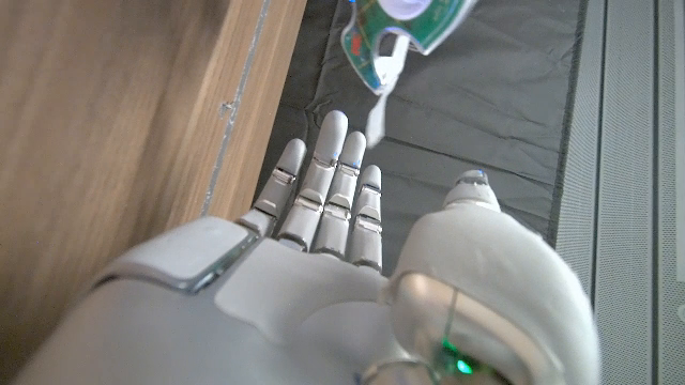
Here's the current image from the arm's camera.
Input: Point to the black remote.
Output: Can't see any black remote.
Input: Does the photo show a green tape dispenser? (Y/N)
Output: Y.
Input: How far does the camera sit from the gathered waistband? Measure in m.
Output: No gathered waistband visible.
Input: Can you tell if pixel (299, 112) is closer to the camera than pixel (191, 211)? (Y/N)
Output: N.
